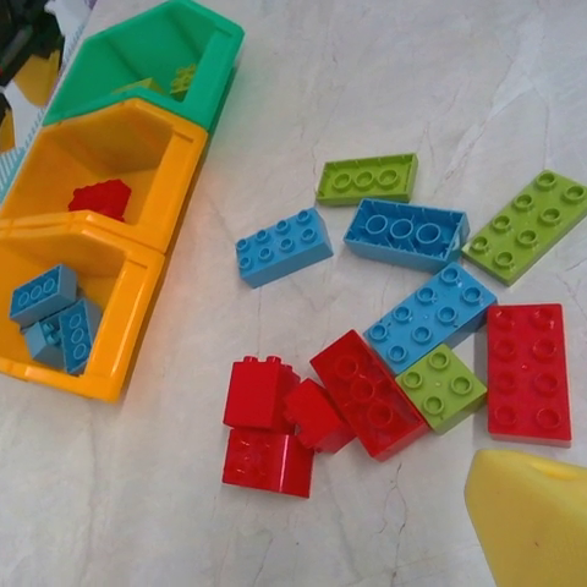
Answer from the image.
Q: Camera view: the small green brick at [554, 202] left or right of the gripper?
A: I'd say right.
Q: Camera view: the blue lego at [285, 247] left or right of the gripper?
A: I'd say right.
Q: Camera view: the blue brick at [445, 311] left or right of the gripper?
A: I'd say right.
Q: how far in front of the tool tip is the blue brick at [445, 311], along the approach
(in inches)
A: That'd be 6.0 inches.
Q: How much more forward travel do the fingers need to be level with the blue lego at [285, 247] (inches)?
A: Around 9.2 inches to go.
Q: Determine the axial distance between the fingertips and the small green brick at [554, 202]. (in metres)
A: I'd say 0.182 metres.
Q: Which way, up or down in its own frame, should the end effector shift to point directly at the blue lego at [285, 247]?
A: Move down.
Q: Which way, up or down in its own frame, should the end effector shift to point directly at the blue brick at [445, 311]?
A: It's down in the gripper's frame.
